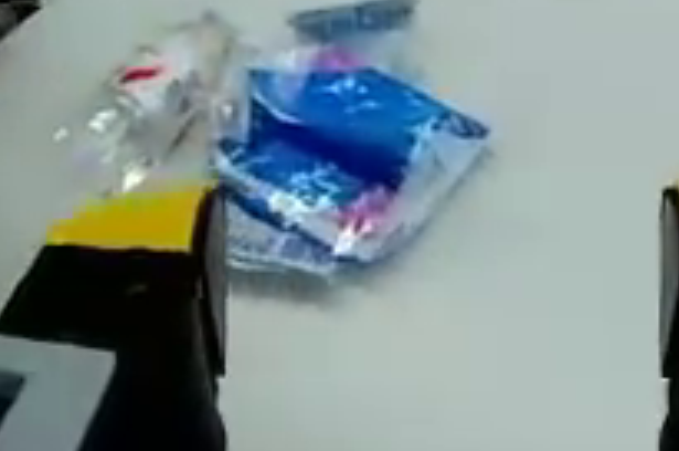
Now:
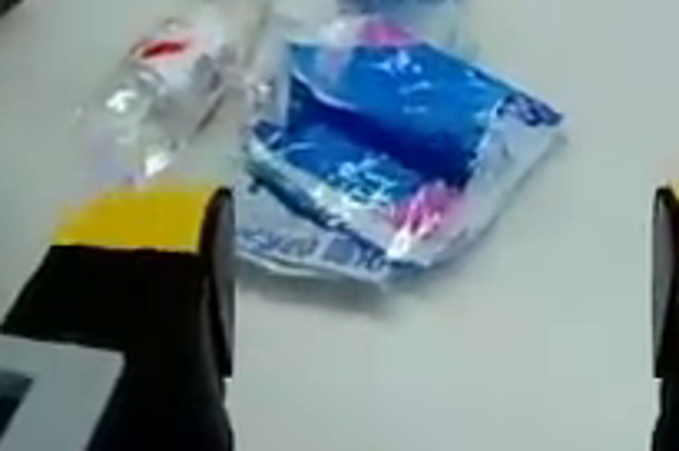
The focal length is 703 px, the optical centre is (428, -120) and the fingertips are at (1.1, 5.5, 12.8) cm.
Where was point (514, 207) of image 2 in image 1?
[446, 210]
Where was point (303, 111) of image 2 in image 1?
[262, 128]
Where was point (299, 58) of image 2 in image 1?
[258, 82]
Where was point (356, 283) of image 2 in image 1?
[304, 276]
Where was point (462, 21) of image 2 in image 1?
[405, 48]
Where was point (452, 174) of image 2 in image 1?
[390, 180]
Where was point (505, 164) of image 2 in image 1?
[436, 171]
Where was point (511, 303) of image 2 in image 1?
[459, 300]
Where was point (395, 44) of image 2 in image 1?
[344, 69]
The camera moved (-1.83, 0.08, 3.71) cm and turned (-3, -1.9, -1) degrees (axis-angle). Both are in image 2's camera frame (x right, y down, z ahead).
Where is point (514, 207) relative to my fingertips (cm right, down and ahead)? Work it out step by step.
Same point in image 1: (446, 210)
Lens distortion: too large to triangulate
Depth by eye ≈ 29.0 cm
Right of the camera ≈ 3.9 cm
Down from the camera ≈ 14.7 cm
Offset = (right, down, depth) − fingertips = (3.9, 14.7, 29.0) − (1.1, 5.5, 12.8) = (2.8, 9.2, 16.2) cm
If I closed now, would that point be between the fingertips? no
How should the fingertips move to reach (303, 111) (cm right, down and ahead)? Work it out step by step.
Same point in image 1: (262, 128)
Lens distortion: too large to triangulate
Depth by eye ≈ 33.9 cm
Right of the camera ≈ -6.3 cm
Down from the camera ≈ 11.7 cm
Offset = (right, down, depth) − fingertips = (-6.3, 11.7, 33.9) − (1.1, 5.5, 12.8) = (-7.4, 6.2, 21.1) cm
If I closed now, would that point be between the fingertips? no
